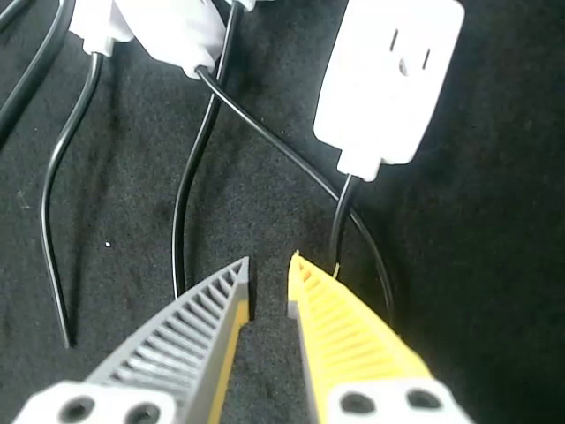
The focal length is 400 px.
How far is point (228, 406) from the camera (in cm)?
15.7
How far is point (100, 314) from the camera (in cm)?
17.6
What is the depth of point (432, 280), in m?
0.13
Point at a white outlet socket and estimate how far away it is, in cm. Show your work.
Pixel: (389, 79)
Edge pixels: (328, 64), (437, 99)
Span in pixels = sqrt((437 - 328)^2 + (99 - 64)^2) = 114 px
Real span ≈ 3.4 cm
Distance = focal length * real span / span in pixels = 400 * 3.4 / 114 = 11.9 cm
